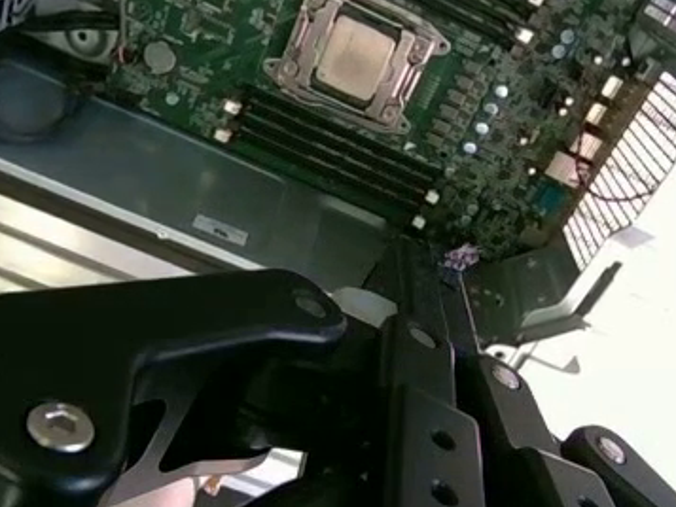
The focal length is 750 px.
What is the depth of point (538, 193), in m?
0.51
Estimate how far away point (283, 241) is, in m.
0.45
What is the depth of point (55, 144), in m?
0.42
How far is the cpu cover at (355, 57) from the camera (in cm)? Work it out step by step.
Actual size: about 8.3 cm
Edges: (294, 27), (414, 87)
Size in pixels = sqrt((414 - 294)^2 + (87 - 27)^2) = 134 px
Distance = focal length * actual size / size in pixels = 750 * 8.3 / 134 = 46.5 cm
